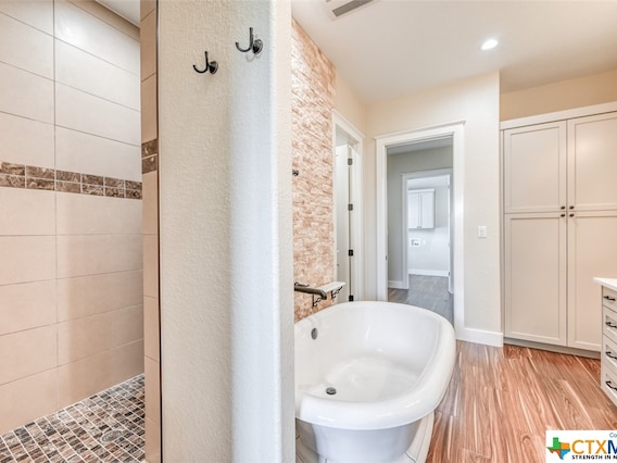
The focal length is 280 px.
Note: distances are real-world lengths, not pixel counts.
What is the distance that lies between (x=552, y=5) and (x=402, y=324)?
8.26 ft

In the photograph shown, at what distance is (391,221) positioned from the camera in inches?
220

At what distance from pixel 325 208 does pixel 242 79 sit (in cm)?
174

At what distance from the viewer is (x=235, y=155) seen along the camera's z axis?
2.59ft

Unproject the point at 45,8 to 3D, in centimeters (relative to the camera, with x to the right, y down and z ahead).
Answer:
(-162, -137, 161)

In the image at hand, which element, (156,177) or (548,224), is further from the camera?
(548,224)

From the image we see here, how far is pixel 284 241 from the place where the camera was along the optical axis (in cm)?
76

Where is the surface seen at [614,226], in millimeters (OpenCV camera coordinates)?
(2615, -42, 2514)

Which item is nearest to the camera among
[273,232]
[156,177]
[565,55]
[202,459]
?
[273,232]

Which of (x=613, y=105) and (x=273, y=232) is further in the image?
(x=613, y=105)

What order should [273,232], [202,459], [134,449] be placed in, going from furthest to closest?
[134,449] → [202,459] → [273,232]

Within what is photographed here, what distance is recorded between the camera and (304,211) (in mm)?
2138

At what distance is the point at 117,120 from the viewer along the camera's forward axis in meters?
1.99

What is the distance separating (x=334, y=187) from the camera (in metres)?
2.61

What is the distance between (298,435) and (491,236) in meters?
2.64

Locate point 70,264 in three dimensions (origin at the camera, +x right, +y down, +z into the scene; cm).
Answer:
(-156, 22, 172)

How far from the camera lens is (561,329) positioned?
8.76ft

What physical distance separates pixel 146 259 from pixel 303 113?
1571 millimetres

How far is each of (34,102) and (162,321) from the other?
1.67 metres

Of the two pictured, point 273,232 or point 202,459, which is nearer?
point 273,232

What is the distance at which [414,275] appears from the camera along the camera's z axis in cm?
711

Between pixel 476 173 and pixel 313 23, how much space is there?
2.11 m

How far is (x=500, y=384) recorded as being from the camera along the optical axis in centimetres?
214
